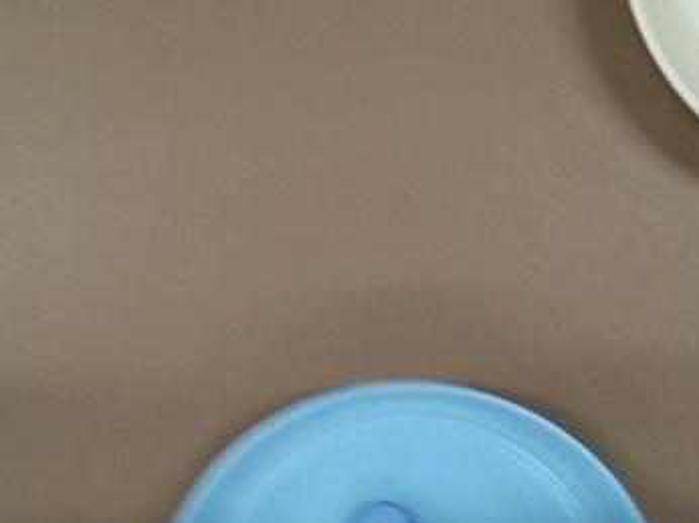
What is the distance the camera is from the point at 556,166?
31.3cm

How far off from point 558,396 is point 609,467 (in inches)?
1.38

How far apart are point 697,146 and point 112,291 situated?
239mm

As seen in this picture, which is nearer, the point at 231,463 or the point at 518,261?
the point at 231,463

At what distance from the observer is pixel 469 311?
313mm

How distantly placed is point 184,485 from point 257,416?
4.2 centimetres

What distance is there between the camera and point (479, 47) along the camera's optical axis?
1.032 feet

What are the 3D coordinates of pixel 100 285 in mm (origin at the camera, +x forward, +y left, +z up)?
(318, 102, -10)

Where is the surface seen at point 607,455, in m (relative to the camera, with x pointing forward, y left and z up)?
(0.309, -0.103, -0.078)

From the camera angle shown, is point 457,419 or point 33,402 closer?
point 457,419

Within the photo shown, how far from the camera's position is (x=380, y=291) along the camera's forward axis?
0.31 meters

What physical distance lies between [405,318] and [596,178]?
92 mm

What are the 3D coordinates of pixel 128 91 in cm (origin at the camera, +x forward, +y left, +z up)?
(31.9, 8.9, 6.8)

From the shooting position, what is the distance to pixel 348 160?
0.32m

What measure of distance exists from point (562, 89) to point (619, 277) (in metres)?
0.08

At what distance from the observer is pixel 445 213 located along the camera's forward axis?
1.029 ft

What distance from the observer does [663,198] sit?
12.24 inches

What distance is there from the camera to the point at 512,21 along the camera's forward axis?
12.38 inches

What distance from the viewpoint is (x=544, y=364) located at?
31.1cm

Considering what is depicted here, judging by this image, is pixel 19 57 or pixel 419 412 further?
pixel 19 57

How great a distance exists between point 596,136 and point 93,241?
0.672ft
